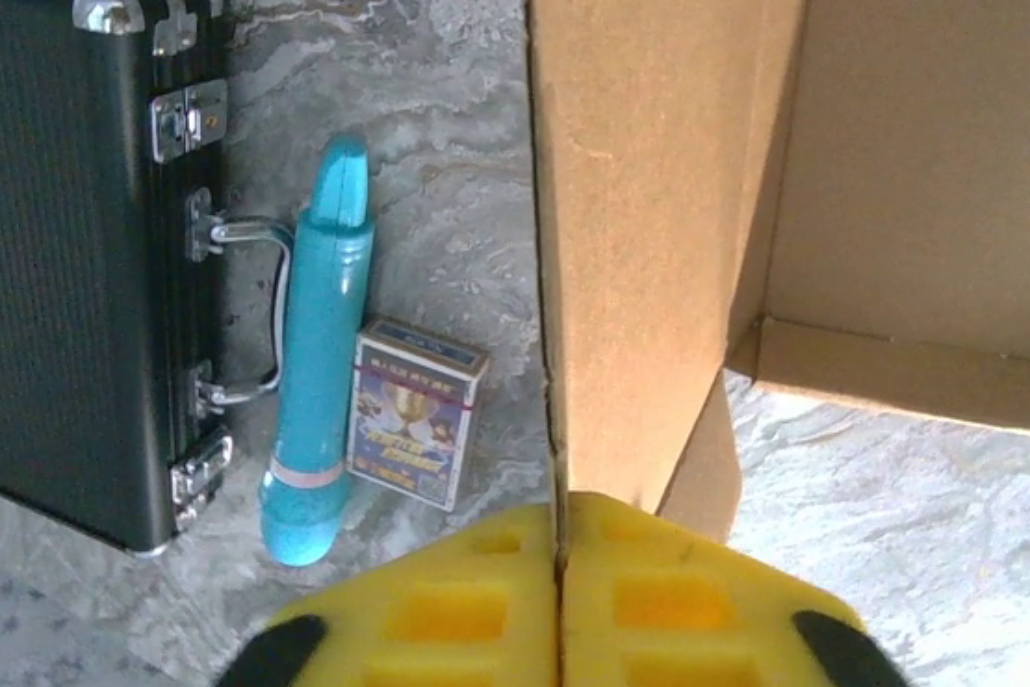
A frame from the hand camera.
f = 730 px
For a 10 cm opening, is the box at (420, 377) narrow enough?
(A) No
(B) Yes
(B) Yes
